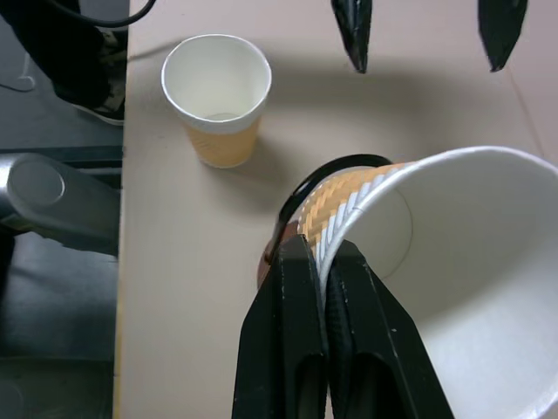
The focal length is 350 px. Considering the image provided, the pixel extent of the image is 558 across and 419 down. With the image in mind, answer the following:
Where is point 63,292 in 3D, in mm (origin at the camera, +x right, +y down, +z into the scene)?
(-639, 248, 1035)

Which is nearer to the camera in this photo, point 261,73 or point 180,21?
point 261,73

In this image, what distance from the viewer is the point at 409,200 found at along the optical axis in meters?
0.13

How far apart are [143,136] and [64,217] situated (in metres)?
0.19

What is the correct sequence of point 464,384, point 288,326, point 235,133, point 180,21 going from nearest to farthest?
1. point 288,326
2. point 464,384
3. point 235,133
4. point 180,21

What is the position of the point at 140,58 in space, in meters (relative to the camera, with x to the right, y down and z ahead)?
(-0.128, -0.145, 0.327)

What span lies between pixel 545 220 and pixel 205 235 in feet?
0.76

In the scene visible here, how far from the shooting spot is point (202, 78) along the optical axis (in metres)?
0.26

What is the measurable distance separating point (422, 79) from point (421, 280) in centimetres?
28.2

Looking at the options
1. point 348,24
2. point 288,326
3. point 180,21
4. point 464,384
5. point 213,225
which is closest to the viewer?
point 288,326

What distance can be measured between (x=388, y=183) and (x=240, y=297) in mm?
218

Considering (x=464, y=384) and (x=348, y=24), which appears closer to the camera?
(x=464, y=384)

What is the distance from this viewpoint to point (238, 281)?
0.27 m

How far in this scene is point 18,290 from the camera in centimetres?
102.7

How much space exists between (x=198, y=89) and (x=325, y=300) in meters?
0.23

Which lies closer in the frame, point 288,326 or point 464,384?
point 288,326

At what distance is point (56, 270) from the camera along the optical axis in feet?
3.45

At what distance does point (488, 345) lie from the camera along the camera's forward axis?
106 mm

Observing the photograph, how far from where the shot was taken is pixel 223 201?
0.29 m

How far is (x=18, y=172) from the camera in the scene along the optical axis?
366 millimetres

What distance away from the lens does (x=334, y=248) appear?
0.07 meters

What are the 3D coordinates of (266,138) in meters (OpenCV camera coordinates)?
(-0.007, -0.065, 0.313)

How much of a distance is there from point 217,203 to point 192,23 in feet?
0.64
